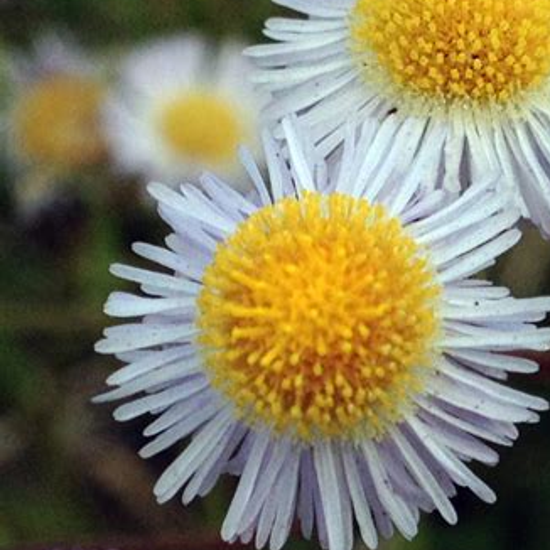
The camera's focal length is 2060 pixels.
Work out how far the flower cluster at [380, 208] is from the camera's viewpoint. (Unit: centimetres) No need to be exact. 8
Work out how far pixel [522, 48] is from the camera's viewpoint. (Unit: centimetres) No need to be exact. 9
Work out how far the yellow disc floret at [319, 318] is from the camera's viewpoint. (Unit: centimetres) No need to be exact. 8
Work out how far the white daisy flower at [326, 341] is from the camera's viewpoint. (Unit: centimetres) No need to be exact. 8
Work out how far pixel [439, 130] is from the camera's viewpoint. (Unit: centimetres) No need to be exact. 9
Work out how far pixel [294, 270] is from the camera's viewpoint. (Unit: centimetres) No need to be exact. 8
